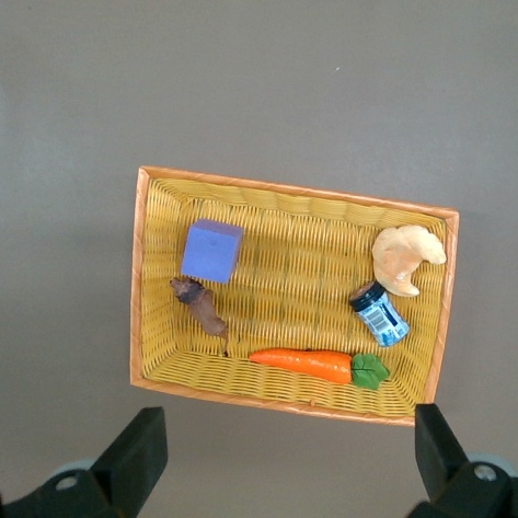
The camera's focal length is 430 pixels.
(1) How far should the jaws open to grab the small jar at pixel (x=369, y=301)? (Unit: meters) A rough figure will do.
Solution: 0.04
